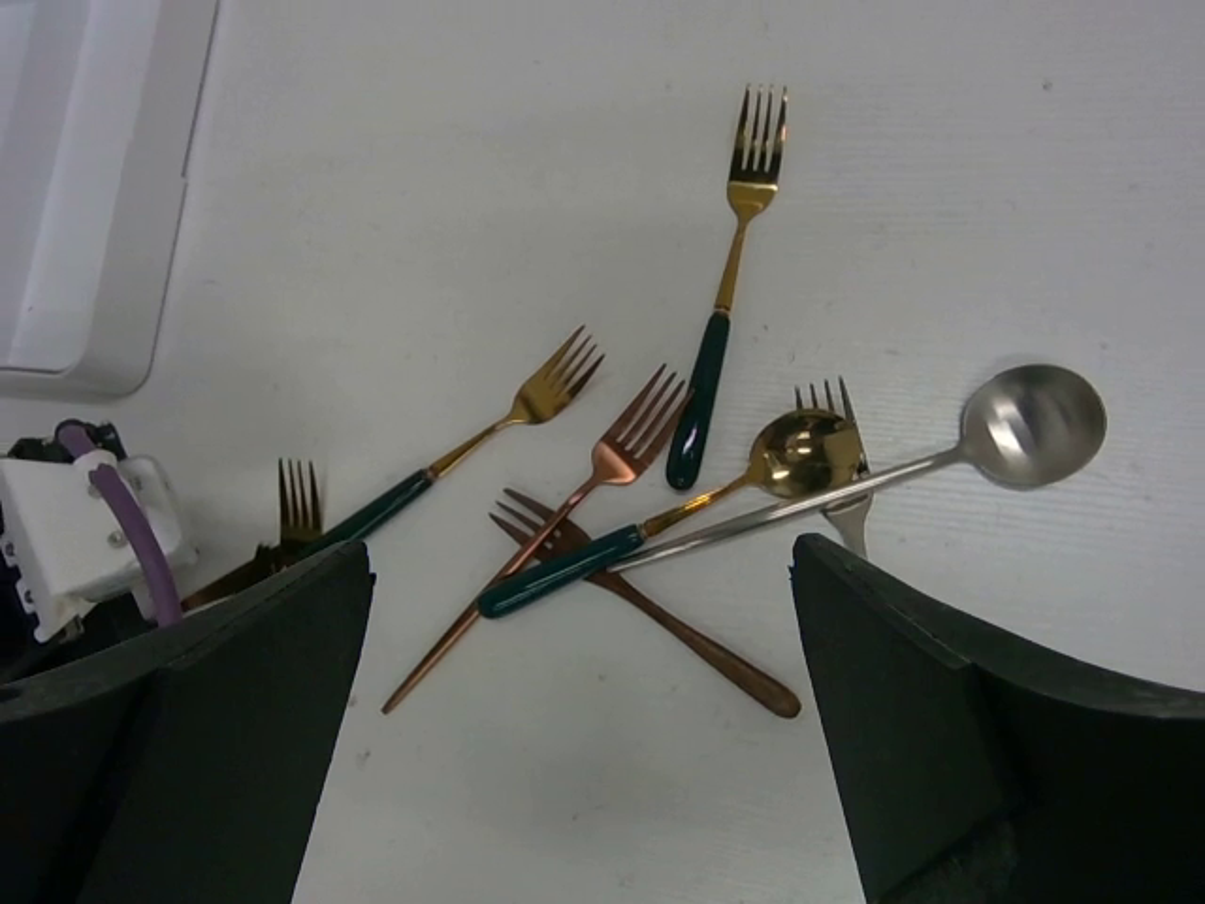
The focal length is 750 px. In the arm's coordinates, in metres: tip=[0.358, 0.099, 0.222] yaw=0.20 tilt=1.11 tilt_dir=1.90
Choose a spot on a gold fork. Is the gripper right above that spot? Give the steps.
Gold fork: pixel (759, 142)
Spot straight below the gripper: (703, 591)
Gap right in the picture ~ 0.037 m
Gap up in the picture ~ 0.212 m
Picture right, in the arm's axes = (cos(yaw), sin(yaw)) = (cos(0.20), sin(0.20)) = (0.980, 0.199)
Picture up, in the arm's axes = (-sin(yaw), cos(yaw)) = (-0.199, 0.980)
Move = gap right * picture right + gap up * picture up = 0.037 * (0.980, 0.199) + 0.212 * (-0.199, 0.980) = (-0.006, 0.215) m
Target = tip + move = (0.358, 0.099) + (-0.006, 0.215) = (0.352, 0.314) m
Distance to move = sqrt((-0.006)**2 + 0.215**2) = 0.215 m
Lined up (within 0.02 m)? 0.215 >= 0.02, so no
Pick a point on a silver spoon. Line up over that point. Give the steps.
Silver spoon: pixel (1036, 422)
Spot straight below the gripper: (703, 591)
Gap right in the picture ~ 0.137 m
Gap up in the picture ~ 0.062 m
Picture right, in the arm's axes = (cos(yaw), sin(yaw)) = (cos(0.20), sin(0.20)) = (0.980, 0.199)
Picture up, in the arm's axes = (-sin(yaw), cos(yaw)) = (-0.199, 0.980)
Move = gap right * picture right + gap up * picture up = 0.137 * (0.980, 0.199) + 0.062 * (-0.199, 0.980) = (0.122, 0.088) m
Target = tip + move = (0.358, 0.099) + (0.122, 0.088) = (0.480, 0.187) m
Distance to move = sqrt(0.122**2 + 0.088**2) = 0.150 m
Lined up already (within 0.02 m)? 0.150 >= 0.02, so no
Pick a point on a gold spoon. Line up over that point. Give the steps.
Gold spoon: pixel (804, 452)
Spot straight below the gripper: (703, 591)
Gap right in the picture ~ 0.047 m
Gap up in the picture ~ 0.054 m
Picture right, in the arm's axes = (cos(yaw), sin(yaw)) = (cos(0.20), sin(0.20)) = (0.980, 0.199)
Picture up, in the arm's axes = (-sin(yaw), cos(yaw)) = (-0.199, 0.980)
Move = gap right * picture right + gap up * picture up = 0.047 * (0.980, 0.199) + 0.054 * (-0.199, 0.980) = (0.035, 0.062) m
Target = tip + move = (0.358, 0.099) + (0.035, 0.062) = (0.393, 0.161) m
Distance to move = sqrt(0.035**2 + 0.062**2) = 0.071 m
Lined up already (within 0.02 m)? 0.071 >= 0.02, so no
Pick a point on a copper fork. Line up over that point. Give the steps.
Copper fork: pixel (567, 537)
Spot straight below the gripper: (703, 591)
Gap right in the picture ~ -0.063 m
Gap up in the picture ~ 0.026 m
Picture right, in the arm's axes = (cos(yaw), sin(yaw)) = (cos(0.20), sin(0.20)) = (0.980, 0.199)
Picture up, in the arm's axes = (-sin(yaw), cos(yaw)) = (-0.199, 0.980)
Move = gap right * picture right + gap up * picture up = -0.063 * (0.980, 0.199) + 0.026 * (-0.199, 0.980) = (-0.067, 0.013) m
Target = tip + move = (0.358, 0.099) + (-0.067, 0.013) = (0.291, 0.112) m
Distance to move = sqrt((-0.067)**2 + 0.013**2) = 0.068 m
Lined up already (within 0.02 m)? 0.068 >= 0.02, so no
